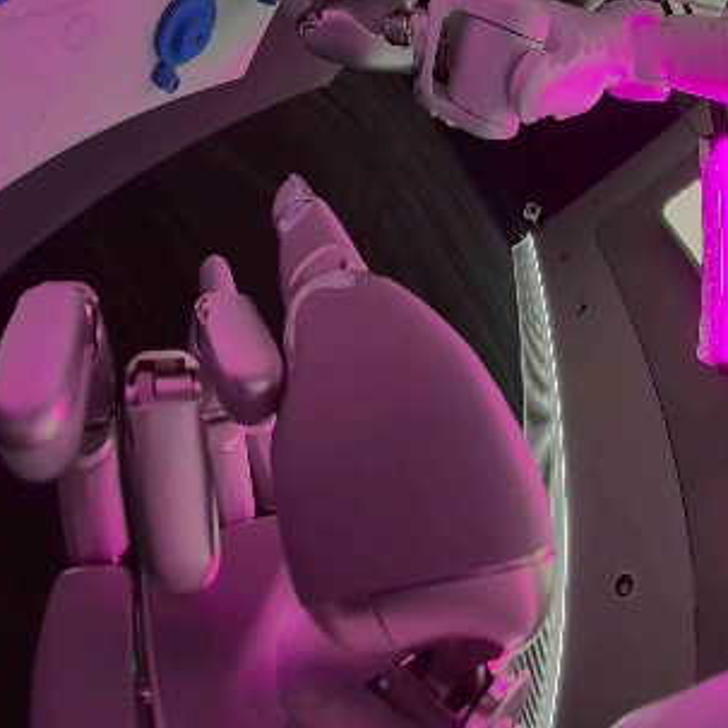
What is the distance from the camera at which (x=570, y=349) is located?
1777 mm

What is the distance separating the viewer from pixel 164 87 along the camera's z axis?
20.2 centimetres

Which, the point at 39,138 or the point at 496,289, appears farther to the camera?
the point at 496,289

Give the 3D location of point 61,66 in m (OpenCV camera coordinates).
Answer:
(-0.186, -0.150, 0.107)

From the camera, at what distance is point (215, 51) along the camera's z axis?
248 mm

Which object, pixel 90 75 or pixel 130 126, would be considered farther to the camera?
pixel 130 126

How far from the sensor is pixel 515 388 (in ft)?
6.066

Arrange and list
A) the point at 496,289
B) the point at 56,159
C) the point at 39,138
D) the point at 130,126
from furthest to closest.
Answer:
the point at 496,289, the point at 130,126, the point at 56,159, the point at 39,138

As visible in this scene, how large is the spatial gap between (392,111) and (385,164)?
1.959 feet

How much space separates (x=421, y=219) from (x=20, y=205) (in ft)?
5.052

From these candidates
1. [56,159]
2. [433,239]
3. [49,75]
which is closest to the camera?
[49,75]

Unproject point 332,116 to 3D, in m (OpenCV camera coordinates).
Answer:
(-0.104, -0.806, 1.163)

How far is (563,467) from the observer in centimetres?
143.6

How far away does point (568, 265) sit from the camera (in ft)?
7.058

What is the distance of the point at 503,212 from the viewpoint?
2645 mm

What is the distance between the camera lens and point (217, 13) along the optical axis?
0.670ft

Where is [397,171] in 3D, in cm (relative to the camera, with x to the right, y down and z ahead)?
(18.4, -74.7, 148.4)

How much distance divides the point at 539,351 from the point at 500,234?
109.2 centimetres

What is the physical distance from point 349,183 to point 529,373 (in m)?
1.470

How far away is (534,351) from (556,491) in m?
0.811

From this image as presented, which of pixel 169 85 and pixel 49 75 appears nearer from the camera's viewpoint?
pixel 49 75

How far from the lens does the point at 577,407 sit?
1.547 metres

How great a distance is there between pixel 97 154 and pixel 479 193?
2848mm
